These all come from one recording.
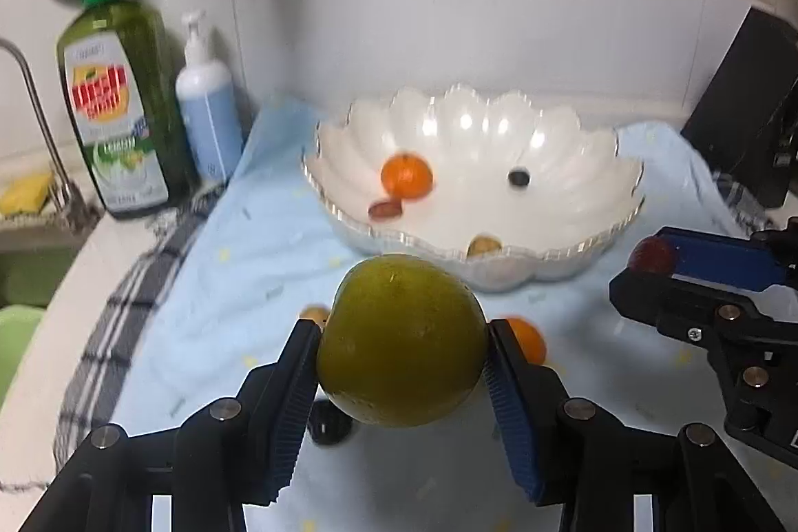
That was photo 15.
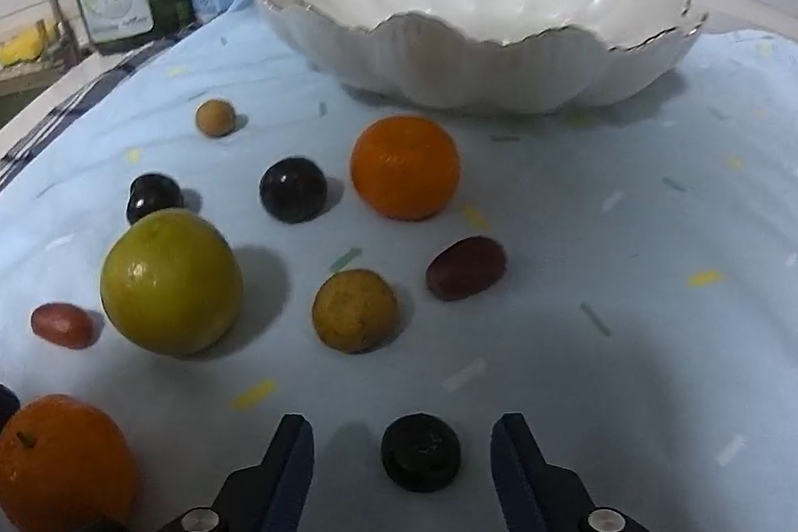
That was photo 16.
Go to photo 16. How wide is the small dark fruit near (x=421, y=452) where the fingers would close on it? 0.022 metres.
